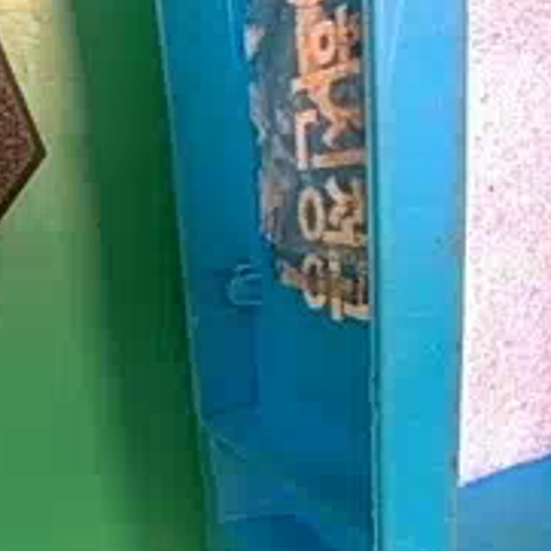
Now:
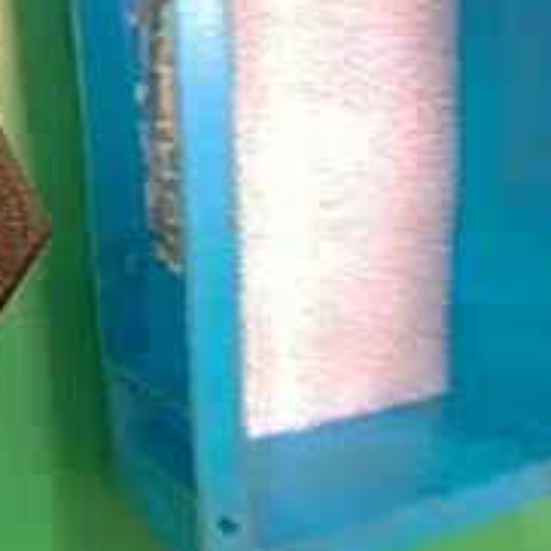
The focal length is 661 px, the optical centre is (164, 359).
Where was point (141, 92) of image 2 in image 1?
[253, 41]
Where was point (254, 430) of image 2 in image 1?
hidden
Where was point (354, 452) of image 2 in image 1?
[534, 527]
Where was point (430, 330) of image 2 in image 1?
out of view
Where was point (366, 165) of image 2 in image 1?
[541, 133]
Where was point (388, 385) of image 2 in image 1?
out of view
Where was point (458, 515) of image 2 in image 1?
out of view
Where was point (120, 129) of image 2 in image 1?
[220, 95]
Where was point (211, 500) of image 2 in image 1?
out of view
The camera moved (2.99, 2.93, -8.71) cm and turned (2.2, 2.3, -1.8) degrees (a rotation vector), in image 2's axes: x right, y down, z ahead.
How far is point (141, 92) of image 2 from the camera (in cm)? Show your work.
In image 1: (253, 41)
Lens distortion: small
Corrected for the turn = (253, 41) rotated by (-2.2, -2.3, 1.8) degrees = (234, 76)
Shift in x = 234 - 141 = 93 px
Pixels from centre = 234 - 164 = 70 px
Depth = (focal length * move right - pixels from centre * move ahead) / shift = (661 * 2.99 - 70 * (-8.71)) / 93 = (1976.39 - (-609.7)) / 93 = 2586.09 / 93 = 27.8 cm
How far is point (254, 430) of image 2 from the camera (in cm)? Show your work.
In image 1: hidden, so can't triangulate
Depth by eye ~ 35.0 cm
